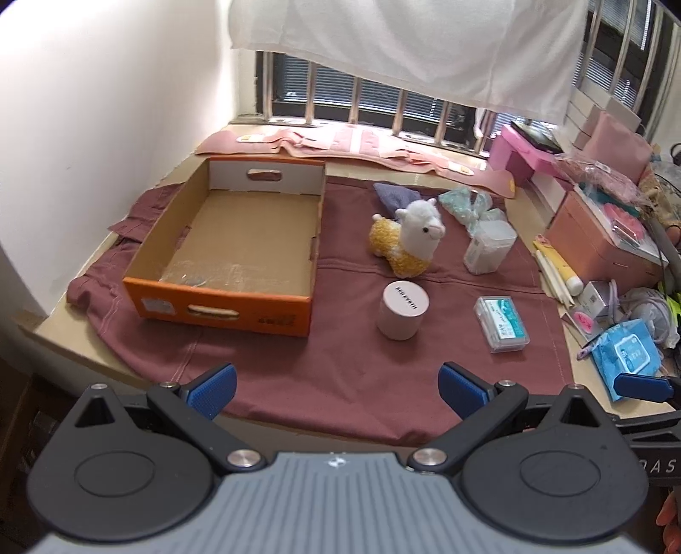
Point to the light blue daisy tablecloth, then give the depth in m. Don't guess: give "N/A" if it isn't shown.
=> N/A
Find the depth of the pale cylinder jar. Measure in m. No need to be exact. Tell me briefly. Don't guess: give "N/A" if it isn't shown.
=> I'd say 0.35 m.
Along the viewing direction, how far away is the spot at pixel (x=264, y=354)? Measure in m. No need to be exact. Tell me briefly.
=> Close to 0.34 m.
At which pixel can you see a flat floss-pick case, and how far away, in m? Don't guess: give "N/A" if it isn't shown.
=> (x=502, y=324), 0.38 m
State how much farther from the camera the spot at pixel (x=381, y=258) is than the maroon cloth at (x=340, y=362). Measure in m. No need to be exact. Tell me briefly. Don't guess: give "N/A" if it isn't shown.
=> The spot at pixel (x=381, y=258) sits 0.12 m further back.
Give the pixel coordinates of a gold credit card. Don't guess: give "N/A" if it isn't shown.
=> N/A
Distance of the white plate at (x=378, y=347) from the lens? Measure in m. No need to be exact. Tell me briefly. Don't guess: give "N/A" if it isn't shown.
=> N/A
